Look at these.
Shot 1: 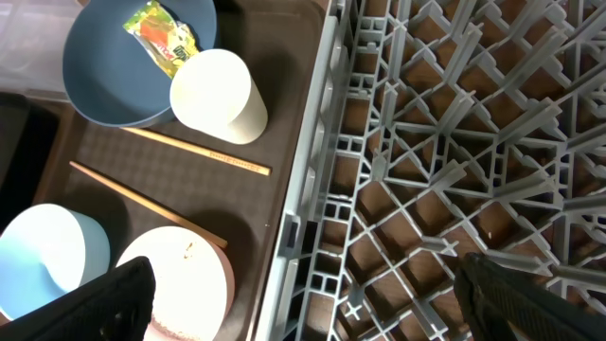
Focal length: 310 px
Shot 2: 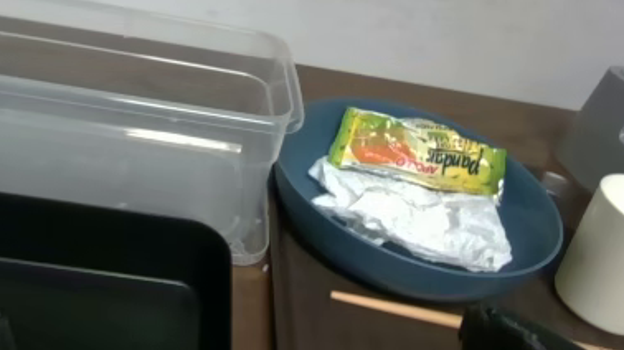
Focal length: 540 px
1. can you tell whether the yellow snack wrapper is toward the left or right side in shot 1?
left
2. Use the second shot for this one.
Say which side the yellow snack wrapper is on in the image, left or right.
right
